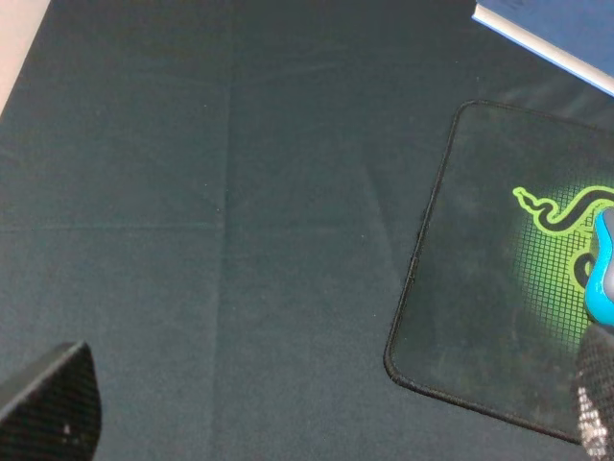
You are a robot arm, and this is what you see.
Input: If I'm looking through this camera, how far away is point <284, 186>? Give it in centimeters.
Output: About 43.2 centimeters.
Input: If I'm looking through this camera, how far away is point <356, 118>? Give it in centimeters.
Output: About 46.7 centimeters.
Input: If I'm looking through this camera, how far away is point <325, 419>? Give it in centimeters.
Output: About 34.4 centimeters.
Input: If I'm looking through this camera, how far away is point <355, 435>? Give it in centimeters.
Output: About 33.9 centimeters.
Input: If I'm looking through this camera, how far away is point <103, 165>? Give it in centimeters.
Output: About 44.3 centimeters.
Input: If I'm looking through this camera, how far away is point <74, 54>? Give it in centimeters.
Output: About 50.7 centimeters.
